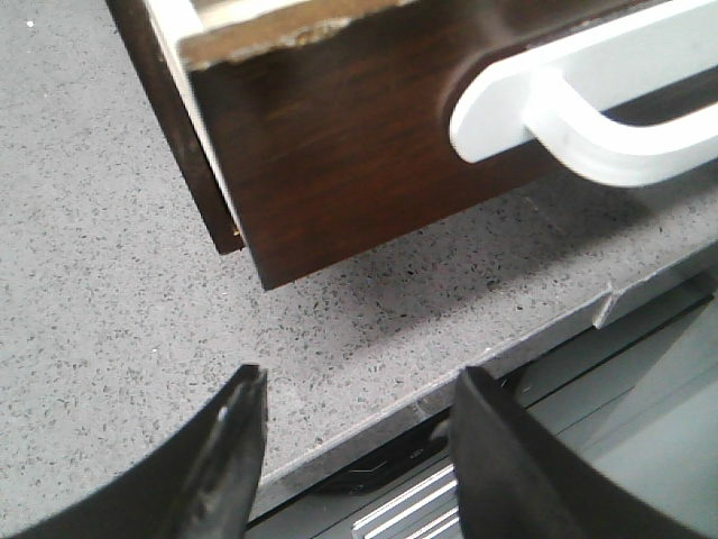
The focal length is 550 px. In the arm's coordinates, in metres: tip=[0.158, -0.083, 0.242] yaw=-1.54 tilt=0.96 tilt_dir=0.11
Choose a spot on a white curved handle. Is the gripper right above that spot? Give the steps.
White curved handle: pixel (609, 152)
Where the gripper would land: (379, 515)
Error right in the image: about 0.057 m
Error up in the image: about 0.050 m
Image right, in the arm's axes = (cos(yaw), sin(yaw)) = (cos(-1.54), sin(-1.54)) = (0.031, -1.000)
Image up, in the arm's axes = (-sin(yaw), cos(yaw)) = (1.000, 0.031)
Move = error right * image right + error up * image up = 0.057 * (0.031, -1.000) + 0.050 * (1.000, 0.031) = (0.052, -0.055) m
Goal = tip + move = (0.158, -0.083) + (0.052, -0.055) = (0.210, -0.138) m
Length of the move = sqrt(0.052^2 + (-0.055)^2) = 0.076 m
Lined up (within 0.02 m)? 0.076 >= 0.02, so no
